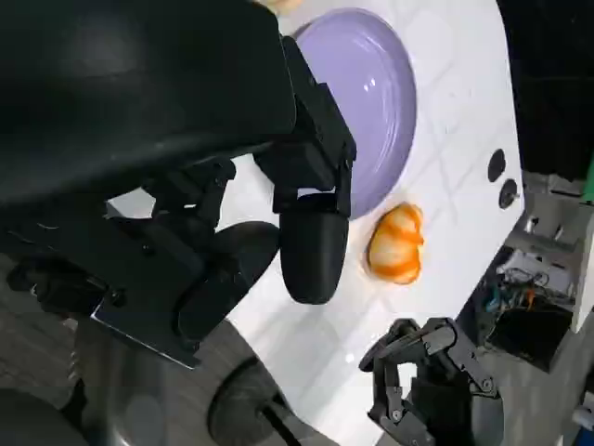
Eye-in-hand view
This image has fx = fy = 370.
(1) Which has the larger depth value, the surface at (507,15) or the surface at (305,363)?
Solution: the surface at (507,15)
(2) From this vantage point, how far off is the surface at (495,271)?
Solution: approx. 1285 mm
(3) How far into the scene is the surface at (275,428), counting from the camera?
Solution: approx. 1288 mm
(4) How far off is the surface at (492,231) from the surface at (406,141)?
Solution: approx. 372 mm
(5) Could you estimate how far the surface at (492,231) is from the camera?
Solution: approx. 677 mm
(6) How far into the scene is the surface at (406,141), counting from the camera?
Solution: approx. 411 mm
